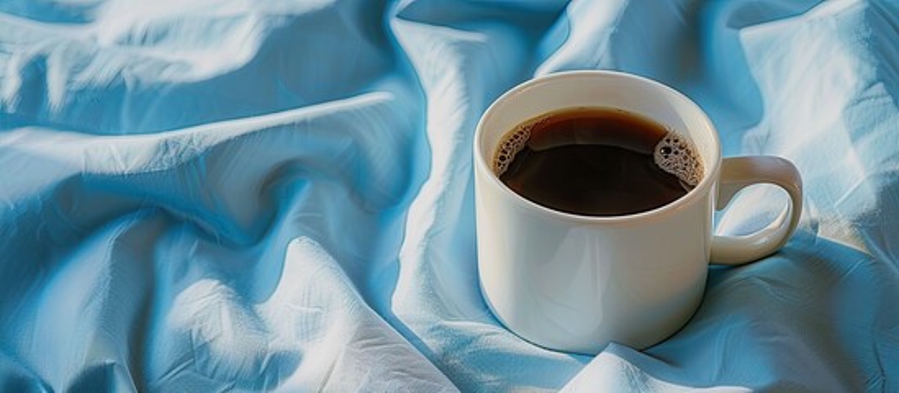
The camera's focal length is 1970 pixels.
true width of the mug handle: 0.030 metres
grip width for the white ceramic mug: 0.100 metres
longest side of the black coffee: 0.075 metres
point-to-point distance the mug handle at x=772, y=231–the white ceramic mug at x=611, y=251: 0.081 metres
